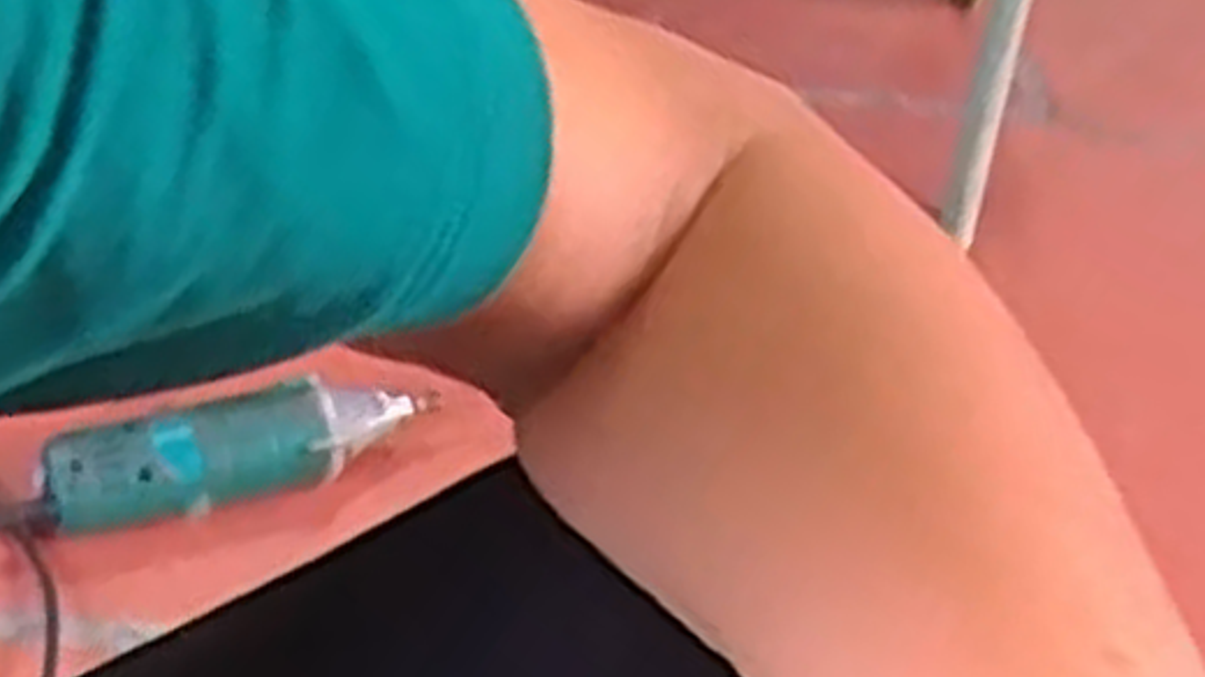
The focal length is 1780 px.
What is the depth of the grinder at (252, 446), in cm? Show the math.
Edge pixels: (39, 493), (417, 405)
Actual size ~ 20.0 cm
Apparent size = sqrt((417 - 39)**2 + (493 - 405)**2) = 388 px
Depth = focal length * actual size / apparent size = 1780 * 20.0 / 388 = 91.8 cm
